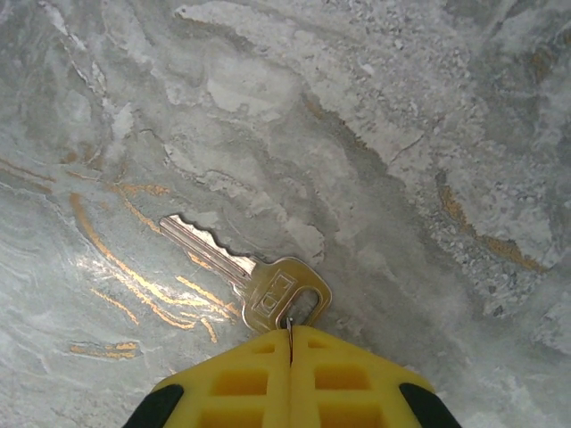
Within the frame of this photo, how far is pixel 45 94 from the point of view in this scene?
98mm

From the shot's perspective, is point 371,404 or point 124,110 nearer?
point 371,404

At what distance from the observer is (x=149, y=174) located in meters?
0.099

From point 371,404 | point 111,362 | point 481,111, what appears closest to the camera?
point 371,404

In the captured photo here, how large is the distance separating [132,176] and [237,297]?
0.152ft

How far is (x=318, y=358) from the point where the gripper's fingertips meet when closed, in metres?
0.022

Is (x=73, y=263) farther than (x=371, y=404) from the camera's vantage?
Yes

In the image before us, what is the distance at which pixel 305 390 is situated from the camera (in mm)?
62

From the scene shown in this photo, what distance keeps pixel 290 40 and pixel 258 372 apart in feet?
0.261

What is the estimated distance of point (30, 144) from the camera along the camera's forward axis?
101 millimetres

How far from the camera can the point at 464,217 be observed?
0.304 feet

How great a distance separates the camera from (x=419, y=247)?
9.5 centimetres

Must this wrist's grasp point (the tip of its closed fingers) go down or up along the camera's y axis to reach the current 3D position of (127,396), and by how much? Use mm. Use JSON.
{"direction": "down", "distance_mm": 24}

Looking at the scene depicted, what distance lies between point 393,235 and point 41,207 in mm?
104

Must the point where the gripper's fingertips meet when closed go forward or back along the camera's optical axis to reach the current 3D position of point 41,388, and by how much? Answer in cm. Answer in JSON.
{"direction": "forward", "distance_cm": 2.2}

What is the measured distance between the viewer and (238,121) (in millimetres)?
94

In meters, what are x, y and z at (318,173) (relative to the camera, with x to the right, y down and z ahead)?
(0.009, -0.011, 0.094)

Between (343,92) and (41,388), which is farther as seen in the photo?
(41,388)

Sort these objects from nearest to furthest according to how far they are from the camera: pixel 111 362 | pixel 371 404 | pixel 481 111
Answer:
pixel 371 404 < pixel 481 111 < pixel 111 362

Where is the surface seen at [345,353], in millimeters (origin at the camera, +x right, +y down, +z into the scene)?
(13, 30, 75)

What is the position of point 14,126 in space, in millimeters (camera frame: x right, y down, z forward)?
(-79, -26, 100)

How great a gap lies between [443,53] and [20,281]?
139mm

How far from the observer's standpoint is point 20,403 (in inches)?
4.60

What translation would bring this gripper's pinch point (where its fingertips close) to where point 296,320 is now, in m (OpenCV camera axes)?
(0.002, -0.004, 0.009)

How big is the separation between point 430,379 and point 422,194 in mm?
55

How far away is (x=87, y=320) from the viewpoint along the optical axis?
0.358ft

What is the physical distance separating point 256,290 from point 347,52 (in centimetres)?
6.9
